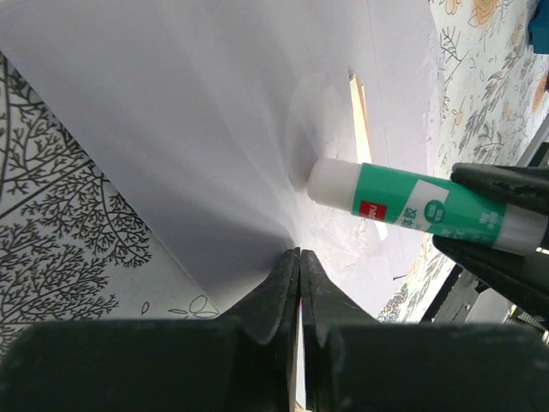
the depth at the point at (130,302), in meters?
Close to 0.108 m.
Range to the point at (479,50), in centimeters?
Somewhere near 21.7 cm.
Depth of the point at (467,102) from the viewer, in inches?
The point at (467,102) sits about 9.1 in away.
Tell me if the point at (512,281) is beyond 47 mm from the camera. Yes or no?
yes
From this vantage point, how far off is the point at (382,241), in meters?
Approximately 0.210 m.
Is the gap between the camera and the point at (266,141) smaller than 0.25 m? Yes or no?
yes
